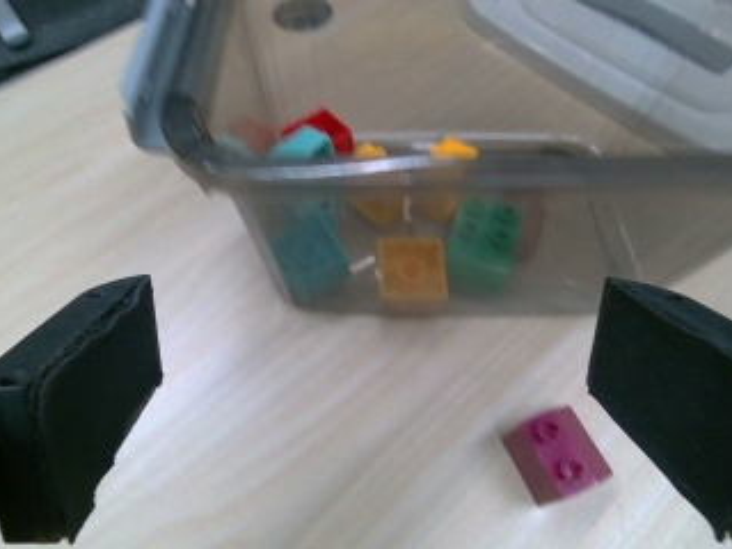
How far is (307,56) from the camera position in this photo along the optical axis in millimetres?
286

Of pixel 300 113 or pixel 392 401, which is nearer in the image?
pixel 392 401

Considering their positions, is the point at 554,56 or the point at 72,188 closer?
the point at 72,188

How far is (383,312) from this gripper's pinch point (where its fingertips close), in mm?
147

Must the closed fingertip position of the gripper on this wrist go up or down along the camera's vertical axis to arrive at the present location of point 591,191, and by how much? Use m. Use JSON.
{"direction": "up", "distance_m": 0.031}

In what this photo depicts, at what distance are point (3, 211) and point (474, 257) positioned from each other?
284 mm

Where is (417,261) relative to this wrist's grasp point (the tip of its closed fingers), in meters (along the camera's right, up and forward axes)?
(0.020, 0.013, 0.093)

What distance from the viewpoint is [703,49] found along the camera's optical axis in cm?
35.7

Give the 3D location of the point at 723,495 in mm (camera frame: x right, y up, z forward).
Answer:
(48, -30, 71)

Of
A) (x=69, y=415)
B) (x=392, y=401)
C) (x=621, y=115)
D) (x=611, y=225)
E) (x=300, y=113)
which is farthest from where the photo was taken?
(x=621, y=115)

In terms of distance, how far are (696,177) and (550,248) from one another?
57mm

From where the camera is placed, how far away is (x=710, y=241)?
19.5 cm

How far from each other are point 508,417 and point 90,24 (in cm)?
165.0

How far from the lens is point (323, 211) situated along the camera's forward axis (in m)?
0.17

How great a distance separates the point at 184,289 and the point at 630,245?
0.21 m

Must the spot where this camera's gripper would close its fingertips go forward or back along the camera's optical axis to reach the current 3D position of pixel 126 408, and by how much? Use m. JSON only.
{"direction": "back", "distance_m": 0.036}

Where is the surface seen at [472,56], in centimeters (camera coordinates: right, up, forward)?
(7.7, 16.0, 36.9)

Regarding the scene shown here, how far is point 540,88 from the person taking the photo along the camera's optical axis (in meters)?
0.35

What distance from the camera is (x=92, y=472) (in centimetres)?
6.9

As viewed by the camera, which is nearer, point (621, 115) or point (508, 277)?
point (508, 277)

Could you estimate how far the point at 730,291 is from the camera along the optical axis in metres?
0.28

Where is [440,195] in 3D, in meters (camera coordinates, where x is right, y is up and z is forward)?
(0.021, 0.023, 0.144)

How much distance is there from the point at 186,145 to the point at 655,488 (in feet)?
0.78

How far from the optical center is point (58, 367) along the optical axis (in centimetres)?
6.2

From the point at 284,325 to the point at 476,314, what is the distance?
10.0 centimetres

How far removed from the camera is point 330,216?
172 millimetres

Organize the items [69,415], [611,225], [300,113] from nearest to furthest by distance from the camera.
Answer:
1. [69,415]
2. [611,225]
3. [300,113]
